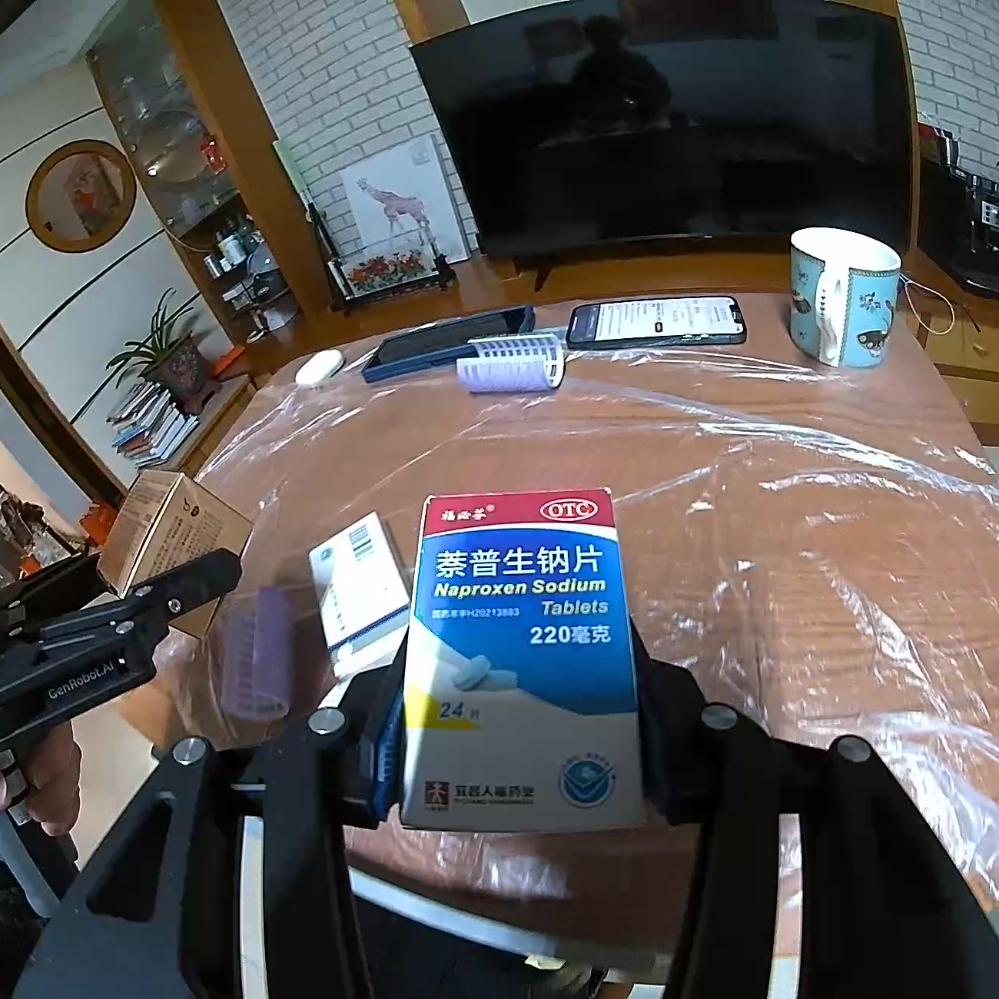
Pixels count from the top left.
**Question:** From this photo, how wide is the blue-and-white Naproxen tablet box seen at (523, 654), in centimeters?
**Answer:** I'd say 4.5 cm.

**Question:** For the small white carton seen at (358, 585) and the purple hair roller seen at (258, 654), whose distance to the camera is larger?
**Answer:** The small white carton is deeper.

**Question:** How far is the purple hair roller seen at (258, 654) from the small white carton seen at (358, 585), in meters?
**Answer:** Close to 0.068 m.

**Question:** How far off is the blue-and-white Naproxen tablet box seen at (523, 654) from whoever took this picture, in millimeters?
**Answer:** Close to 90 mm.

